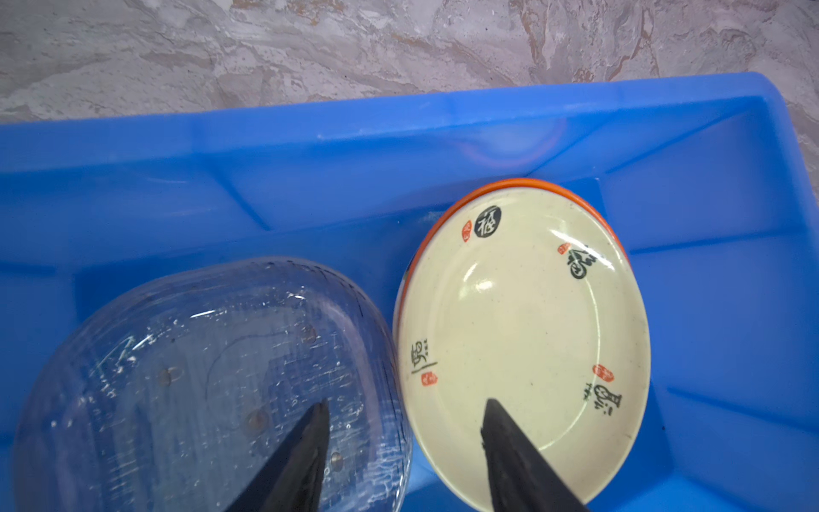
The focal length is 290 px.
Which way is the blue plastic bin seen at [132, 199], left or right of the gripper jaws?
left
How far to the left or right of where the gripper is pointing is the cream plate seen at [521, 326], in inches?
right: 2.5 in
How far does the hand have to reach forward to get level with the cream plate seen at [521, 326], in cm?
6.4 cm
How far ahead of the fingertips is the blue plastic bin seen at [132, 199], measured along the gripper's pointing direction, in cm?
2.5 cm
